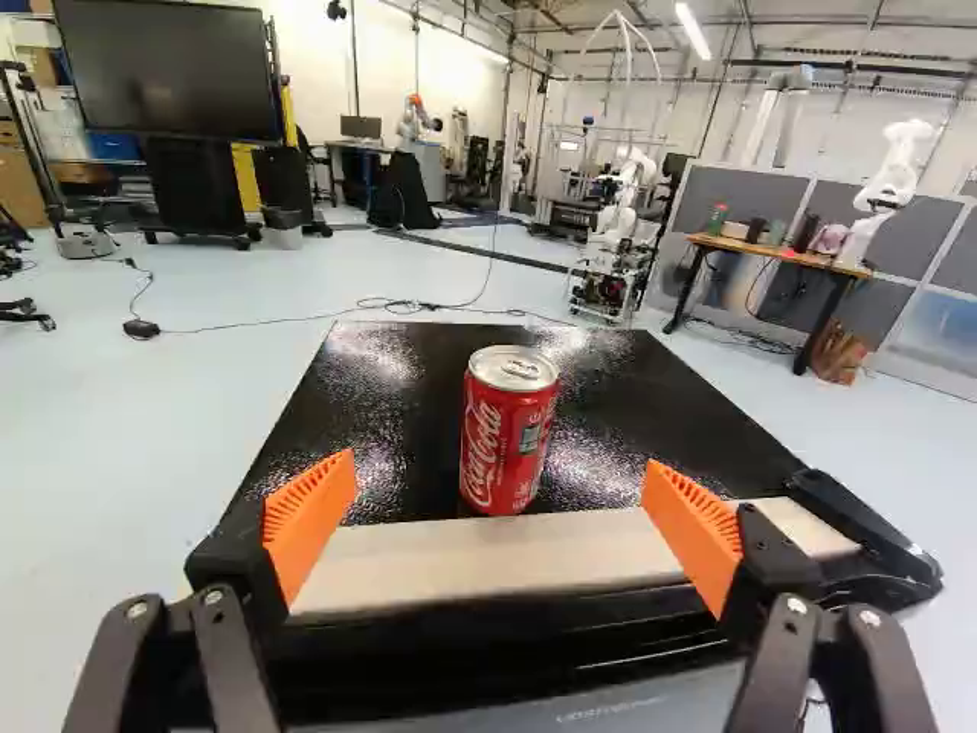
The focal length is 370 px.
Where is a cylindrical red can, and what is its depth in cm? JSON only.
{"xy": [510, 381], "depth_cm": 20.5}
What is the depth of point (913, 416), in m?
2.170
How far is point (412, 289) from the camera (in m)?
3.100
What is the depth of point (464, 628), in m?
0.195
